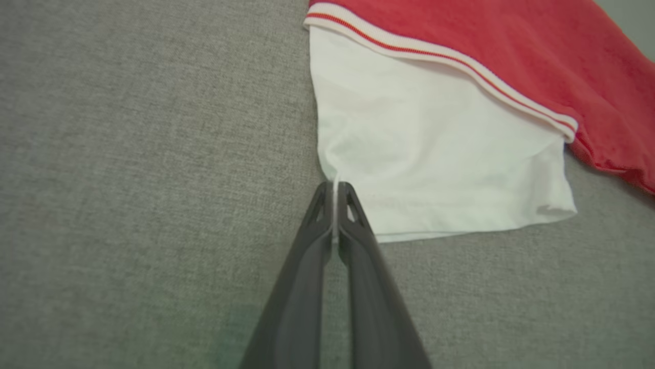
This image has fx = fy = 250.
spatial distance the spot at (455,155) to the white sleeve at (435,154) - 11 mm
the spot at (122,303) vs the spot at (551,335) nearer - the spot at (122,303)
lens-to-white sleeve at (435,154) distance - 123 mm
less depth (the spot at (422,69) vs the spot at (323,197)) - the spot at (323,197)
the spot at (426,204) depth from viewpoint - 115 mm
